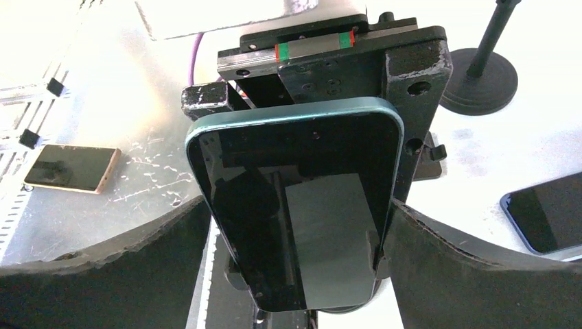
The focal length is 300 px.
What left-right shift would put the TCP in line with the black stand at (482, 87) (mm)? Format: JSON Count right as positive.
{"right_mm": 256}
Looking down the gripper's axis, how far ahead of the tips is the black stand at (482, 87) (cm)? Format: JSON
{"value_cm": 25.2}
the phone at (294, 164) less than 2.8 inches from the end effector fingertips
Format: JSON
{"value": true}
